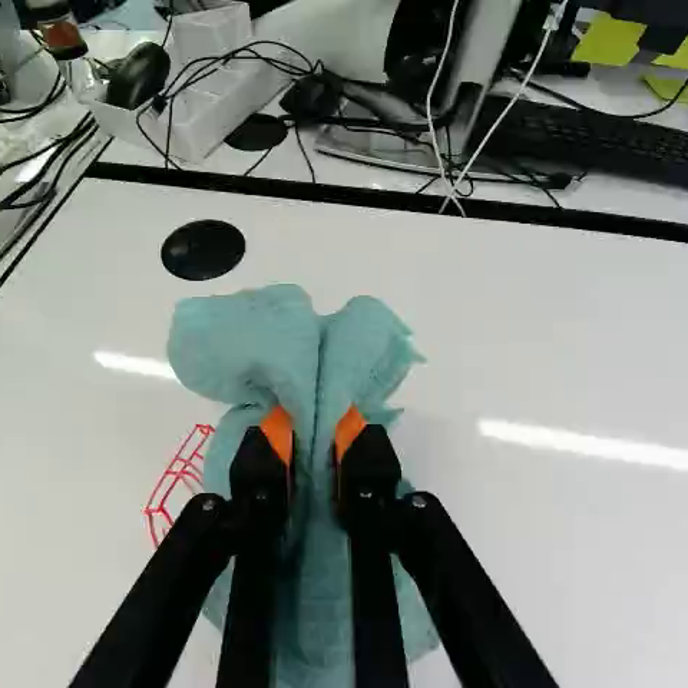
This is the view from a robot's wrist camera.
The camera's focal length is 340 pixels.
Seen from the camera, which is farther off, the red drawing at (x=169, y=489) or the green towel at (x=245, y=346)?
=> The red drawing is further.
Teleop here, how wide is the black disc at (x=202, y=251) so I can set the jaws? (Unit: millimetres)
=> Something like 85 millimetres.
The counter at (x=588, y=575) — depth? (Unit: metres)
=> Somewhere near 0.218 metres.
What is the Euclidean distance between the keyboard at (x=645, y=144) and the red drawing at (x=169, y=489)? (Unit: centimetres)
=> Somewhere around 65.0 centimetres.
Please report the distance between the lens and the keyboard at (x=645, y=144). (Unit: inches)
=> It's about 16.2 inches away.
